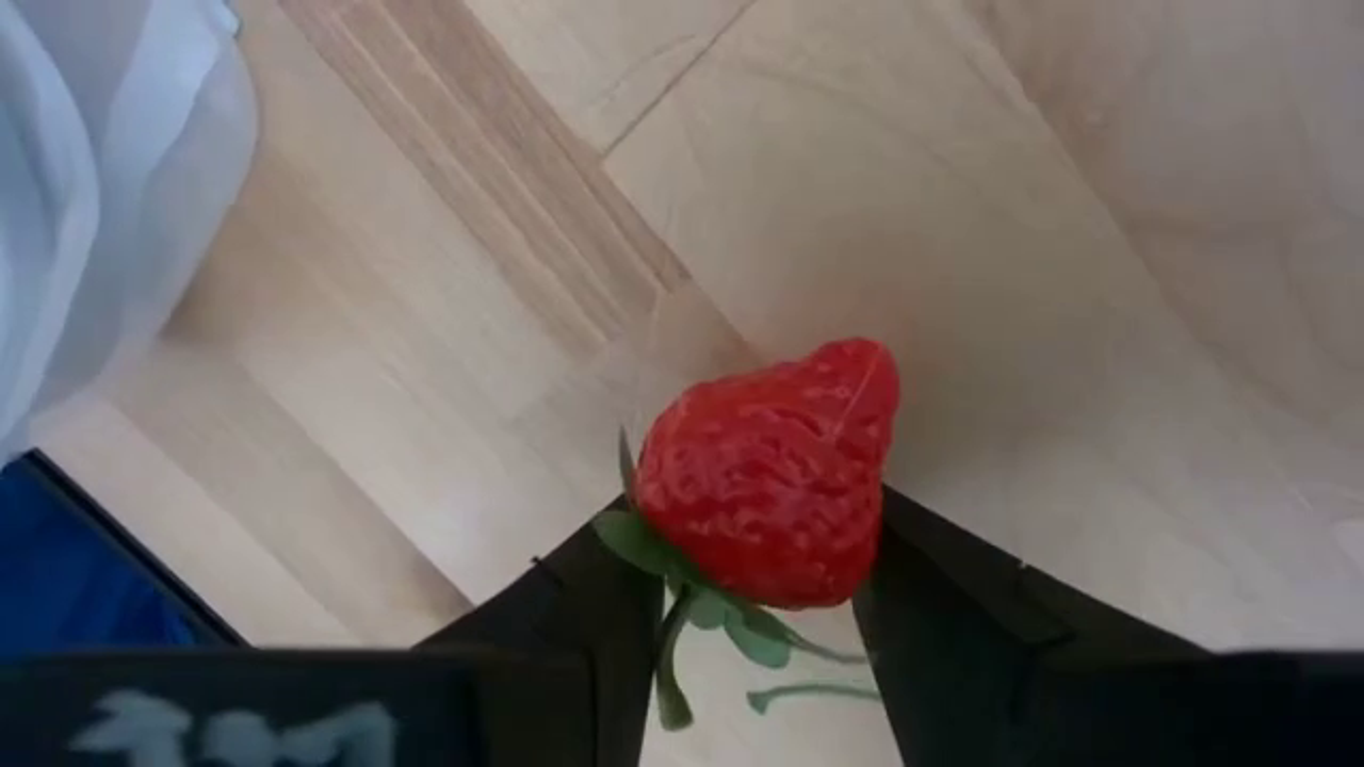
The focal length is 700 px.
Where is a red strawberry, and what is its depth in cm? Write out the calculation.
Pixel: (770, 439)
Endpoints: (644, 447), (878, 481)
Apparent size = sqrt((878 - 644)**2 + (481 - 447)**2) = 236 px
Physical size ~ 2.8 cm
Depth = focal length * physical size / apparent size = 700 * 2.8 / 236 = 8.3 cm
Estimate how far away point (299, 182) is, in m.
0.119
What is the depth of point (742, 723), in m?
0.151
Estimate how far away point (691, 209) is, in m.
0.103
